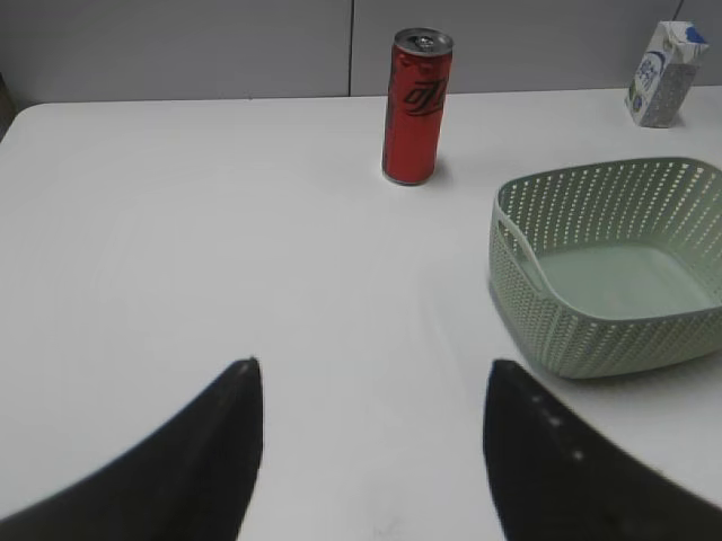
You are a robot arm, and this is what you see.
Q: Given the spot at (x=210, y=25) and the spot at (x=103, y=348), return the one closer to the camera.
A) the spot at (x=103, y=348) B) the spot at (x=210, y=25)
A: A
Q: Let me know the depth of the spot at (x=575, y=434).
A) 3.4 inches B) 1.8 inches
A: A
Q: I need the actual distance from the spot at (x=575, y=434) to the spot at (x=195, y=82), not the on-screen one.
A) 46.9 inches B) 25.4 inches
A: B
